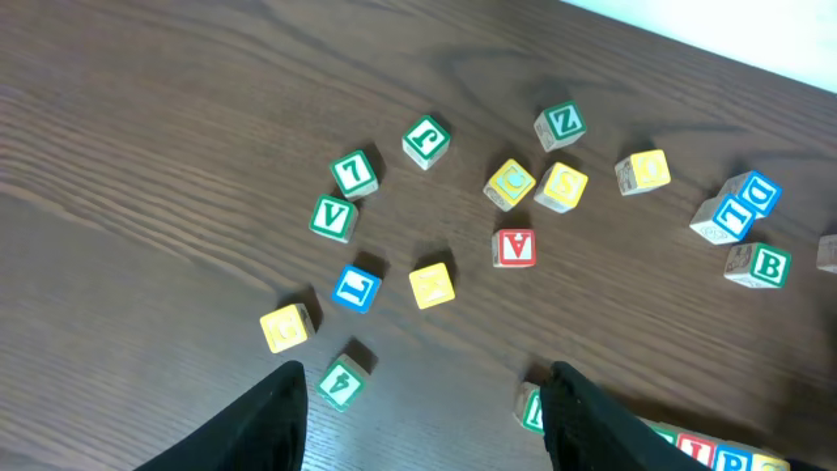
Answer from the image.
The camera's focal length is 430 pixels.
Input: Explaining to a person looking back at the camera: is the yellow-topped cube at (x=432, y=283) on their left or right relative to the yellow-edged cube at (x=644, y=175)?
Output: right
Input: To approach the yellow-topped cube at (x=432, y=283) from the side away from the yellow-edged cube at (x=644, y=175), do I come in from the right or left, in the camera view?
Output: left
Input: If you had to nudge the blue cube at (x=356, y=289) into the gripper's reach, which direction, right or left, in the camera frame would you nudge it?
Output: right
